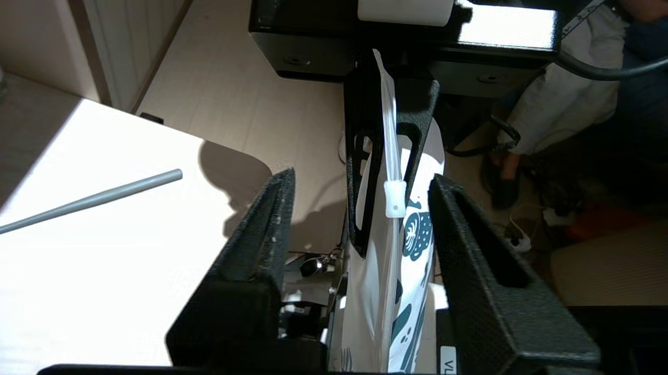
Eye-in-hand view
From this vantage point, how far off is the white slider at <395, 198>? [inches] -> I'd say 4.2 inches.
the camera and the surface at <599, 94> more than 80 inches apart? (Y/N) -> N.
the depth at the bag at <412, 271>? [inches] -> I'd estimate 6.3 inches.
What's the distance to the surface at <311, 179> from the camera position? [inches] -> 48.9 inches.
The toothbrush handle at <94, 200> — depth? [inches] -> Close to 11.9 inches.
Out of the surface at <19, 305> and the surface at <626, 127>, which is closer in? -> The surface at <19, 305> is the nearer one.
